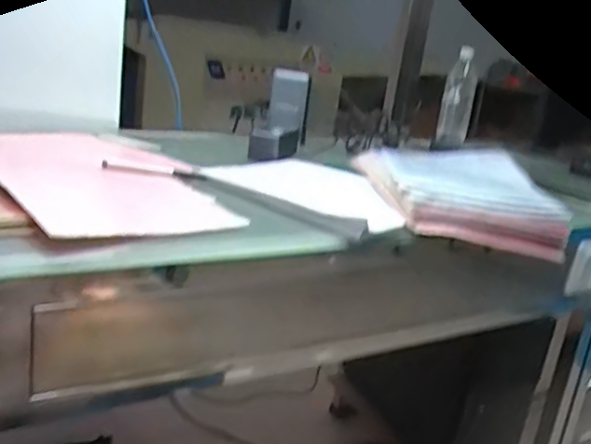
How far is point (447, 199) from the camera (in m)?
0.866
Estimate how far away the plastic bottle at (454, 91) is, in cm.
141.1
